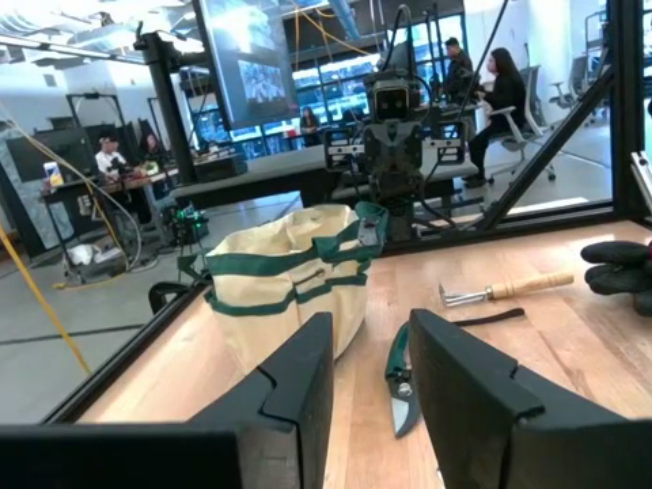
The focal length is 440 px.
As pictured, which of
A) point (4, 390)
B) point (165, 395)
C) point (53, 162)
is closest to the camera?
point (165, 395)

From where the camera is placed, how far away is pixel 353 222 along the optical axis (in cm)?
45.3

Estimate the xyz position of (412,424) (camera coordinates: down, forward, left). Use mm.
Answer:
(146, 354, -70)

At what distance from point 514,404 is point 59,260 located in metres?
5.929

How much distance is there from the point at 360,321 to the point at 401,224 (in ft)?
0.986

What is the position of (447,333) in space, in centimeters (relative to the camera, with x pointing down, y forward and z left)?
(1.8, 8.9, -2.5)

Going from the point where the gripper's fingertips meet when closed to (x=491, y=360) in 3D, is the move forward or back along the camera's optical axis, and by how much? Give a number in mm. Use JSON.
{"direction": "back", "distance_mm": 33}

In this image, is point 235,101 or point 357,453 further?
point 235,101

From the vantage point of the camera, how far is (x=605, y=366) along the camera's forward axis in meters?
0.373

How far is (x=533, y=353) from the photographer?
411mm

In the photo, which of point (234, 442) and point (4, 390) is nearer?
point (234, 442)

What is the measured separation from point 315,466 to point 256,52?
1.304 m

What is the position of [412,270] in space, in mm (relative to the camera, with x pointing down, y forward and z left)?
(41, 679, -133)

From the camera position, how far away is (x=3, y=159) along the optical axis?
15.946 ft

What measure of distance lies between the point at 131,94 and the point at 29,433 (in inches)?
230.93

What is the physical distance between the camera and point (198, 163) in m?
1.182

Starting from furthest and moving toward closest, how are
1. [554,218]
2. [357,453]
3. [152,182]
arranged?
[152,182] → [554,218] → [357,453]

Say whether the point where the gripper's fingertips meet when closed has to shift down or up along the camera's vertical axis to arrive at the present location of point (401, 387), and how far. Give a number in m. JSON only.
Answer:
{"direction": "down", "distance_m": 0.109}

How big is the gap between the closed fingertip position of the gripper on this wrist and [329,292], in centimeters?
31.5

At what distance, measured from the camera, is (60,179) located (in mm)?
3995

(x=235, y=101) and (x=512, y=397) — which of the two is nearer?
(x=512, y=397)

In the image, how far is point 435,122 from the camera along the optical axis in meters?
0.587

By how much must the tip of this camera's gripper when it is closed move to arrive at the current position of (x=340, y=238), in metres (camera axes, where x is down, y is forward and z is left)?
(-0.026, 0.310, -0.004)

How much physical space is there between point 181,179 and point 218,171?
0.110 metres

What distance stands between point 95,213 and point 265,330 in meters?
4.560

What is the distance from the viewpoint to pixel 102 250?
450.5cm

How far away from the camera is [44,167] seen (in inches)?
161.45
